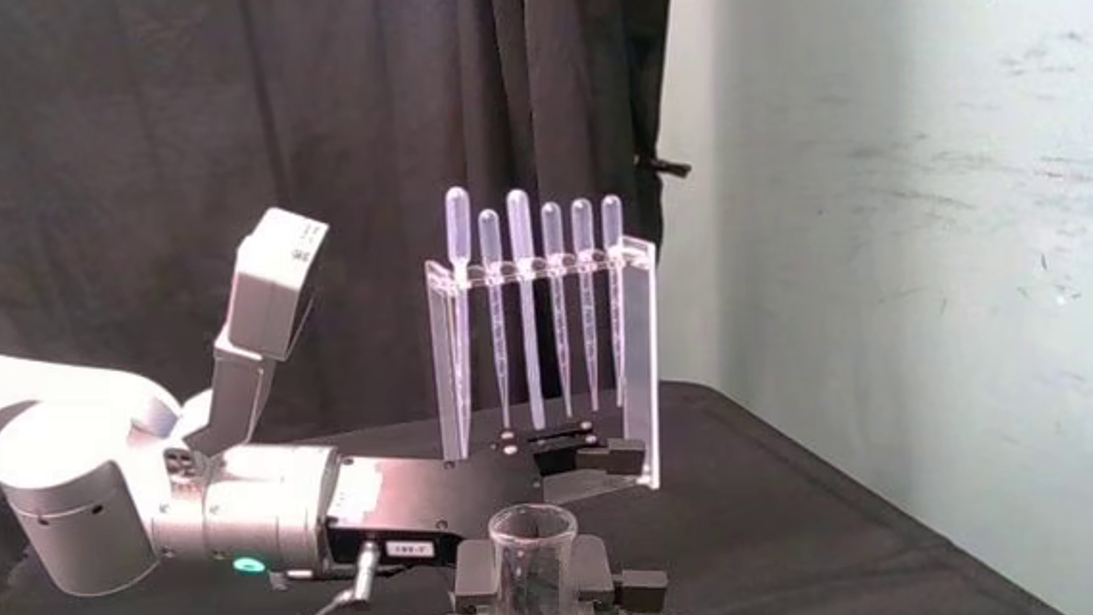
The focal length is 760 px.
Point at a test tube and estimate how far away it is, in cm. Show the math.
Location: (531, 556)
Opposite edges: (492, 614), (578, 612)
Apparent span = √((578 - 492)² + (614 - 612)²) = 86 px
Real span ≈ 1.7 cm
Depth = focal length · real span / apparent span = 760 · 1.7 / 86 = 15.0 cm
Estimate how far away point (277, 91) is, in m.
1.13
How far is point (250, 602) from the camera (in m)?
0.49
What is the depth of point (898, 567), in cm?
46.6
